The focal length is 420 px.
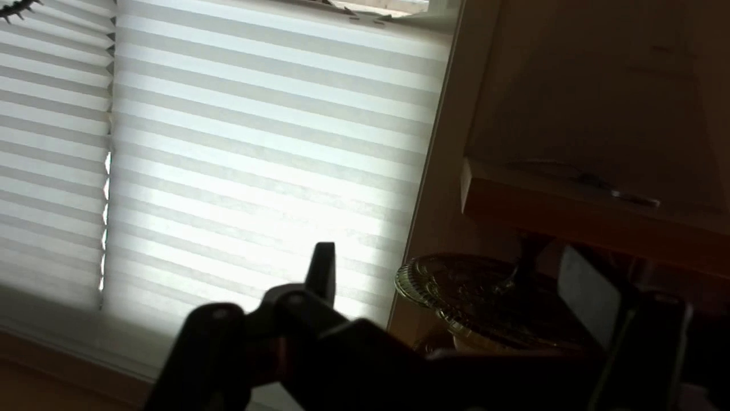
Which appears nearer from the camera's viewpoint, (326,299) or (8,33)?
(326,299)

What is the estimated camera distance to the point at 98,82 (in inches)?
34.19

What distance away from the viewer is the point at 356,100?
764mm

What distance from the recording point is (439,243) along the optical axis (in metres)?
0.735

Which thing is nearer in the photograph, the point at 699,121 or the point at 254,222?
the point at 699,121

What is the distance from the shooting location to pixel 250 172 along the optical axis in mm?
836

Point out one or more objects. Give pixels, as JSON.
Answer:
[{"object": "window blind", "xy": [256, 172]}]

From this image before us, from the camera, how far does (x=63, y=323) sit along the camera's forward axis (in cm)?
100.6

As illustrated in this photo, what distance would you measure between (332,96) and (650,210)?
53.8 cm

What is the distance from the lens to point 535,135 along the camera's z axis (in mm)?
672

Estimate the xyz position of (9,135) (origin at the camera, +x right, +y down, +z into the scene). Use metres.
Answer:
(-0.798, -0.159, 0.934)

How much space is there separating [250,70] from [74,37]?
39.3 cm

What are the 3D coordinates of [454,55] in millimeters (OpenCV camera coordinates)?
(138, -243, 671)

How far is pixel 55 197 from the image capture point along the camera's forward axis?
94.5 centimetres

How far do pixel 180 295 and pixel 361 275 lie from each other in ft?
1.370

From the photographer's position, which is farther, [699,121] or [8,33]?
[8,33]

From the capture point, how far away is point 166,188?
2.903ft

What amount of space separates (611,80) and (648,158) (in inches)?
5.22
